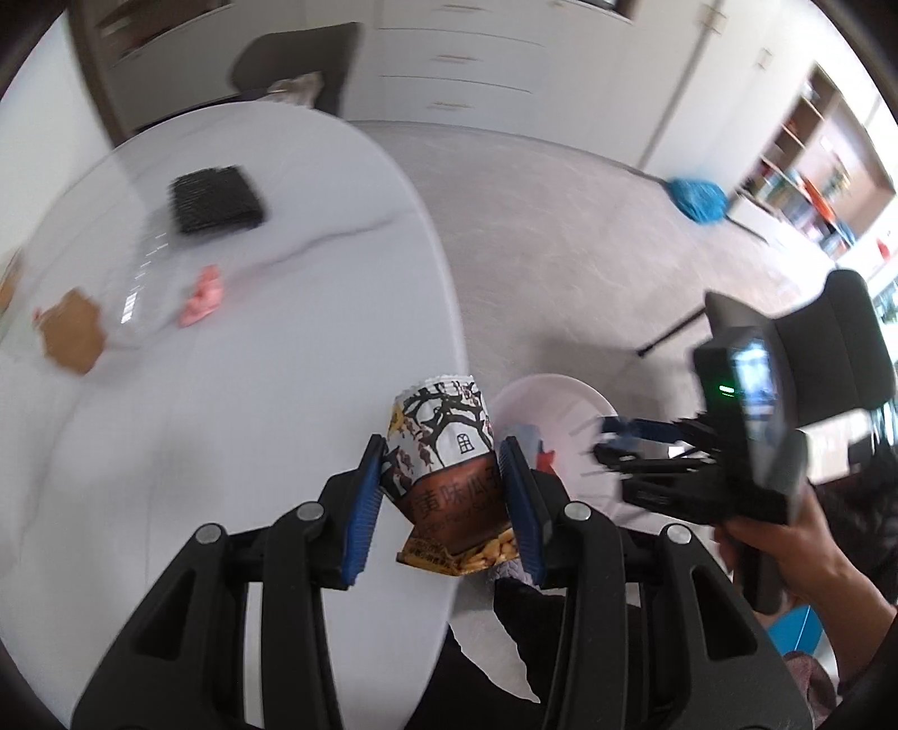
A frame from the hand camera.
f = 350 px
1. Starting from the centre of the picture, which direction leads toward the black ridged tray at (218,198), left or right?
Left
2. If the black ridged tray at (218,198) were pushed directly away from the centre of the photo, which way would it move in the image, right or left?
Left
